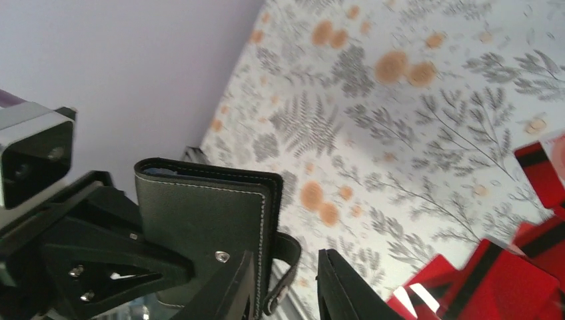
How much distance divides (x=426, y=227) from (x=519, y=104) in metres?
0.138

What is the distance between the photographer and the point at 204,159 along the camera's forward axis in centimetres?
65.1

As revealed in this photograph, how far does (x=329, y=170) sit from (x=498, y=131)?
0.626 ft

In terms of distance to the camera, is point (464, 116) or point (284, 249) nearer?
point (284, 249)

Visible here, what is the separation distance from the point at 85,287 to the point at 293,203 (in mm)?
291

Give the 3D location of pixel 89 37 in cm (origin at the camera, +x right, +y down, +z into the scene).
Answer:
(-33.7, -21.7, 49.2)

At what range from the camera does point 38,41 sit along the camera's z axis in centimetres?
46.2

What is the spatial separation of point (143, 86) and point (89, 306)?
0.502 metres

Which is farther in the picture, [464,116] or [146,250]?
[464,116]

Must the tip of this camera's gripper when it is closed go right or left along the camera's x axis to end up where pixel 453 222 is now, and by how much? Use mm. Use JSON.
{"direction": "right", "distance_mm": 160}

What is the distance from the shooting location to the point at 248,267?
8.1 cm

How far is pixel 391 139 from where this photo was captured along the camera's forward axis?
33.1cm

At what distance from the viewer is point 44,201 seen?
0.572ft

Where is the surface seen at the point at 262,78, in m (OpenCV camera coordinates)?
(-0.041, -0.158, 0.538)

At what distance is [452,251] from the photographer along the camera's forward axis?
26.7cm

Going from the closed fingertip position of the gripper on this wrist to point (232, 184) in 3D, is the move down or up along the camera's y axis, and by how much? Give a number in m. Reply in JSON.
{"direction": "up", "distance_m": 0.023}

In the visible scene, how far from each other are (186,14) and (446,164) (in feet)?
1.716

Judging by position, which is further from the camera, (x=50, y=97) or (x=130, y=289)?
(x=50, y=97)

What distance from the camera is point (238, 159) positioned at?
54.9 centimetres

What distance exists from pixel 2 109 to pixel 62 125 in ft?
0.077

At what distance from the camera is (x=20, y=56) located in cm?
46.0

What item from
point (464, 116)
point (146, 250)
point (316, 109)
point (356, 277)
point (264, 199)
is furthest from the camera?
point (316, 109)

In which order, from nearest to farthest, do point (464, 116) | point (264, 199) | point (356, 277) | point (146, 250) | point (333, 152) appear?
point (356, 277), point (264, 199), point (146, 250), point (464, 116), point (333, 152)

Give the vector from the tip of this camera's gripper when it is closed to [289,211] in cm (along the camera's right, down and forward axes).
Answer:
(0.7, 3.9, 33.5)

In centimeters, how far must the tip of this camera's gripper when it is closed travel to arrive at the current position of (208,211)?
6.6

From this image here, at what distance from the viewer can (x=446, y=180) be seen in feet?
0.922

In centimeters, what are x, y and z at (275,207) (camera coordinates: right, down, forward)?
(-0.4, 2.3, 15.0)
